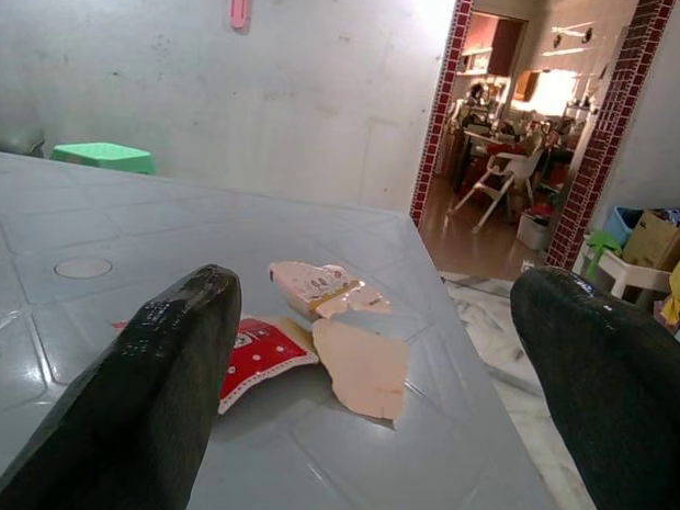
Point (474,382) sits 35 cm from the camera.
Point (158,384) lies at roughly 6 cm from the camera.
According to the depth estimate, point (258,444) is 26 cm from the camera.
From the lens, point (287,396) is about 30 cm away.
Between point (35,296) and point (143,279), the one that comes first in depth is point (35,296).
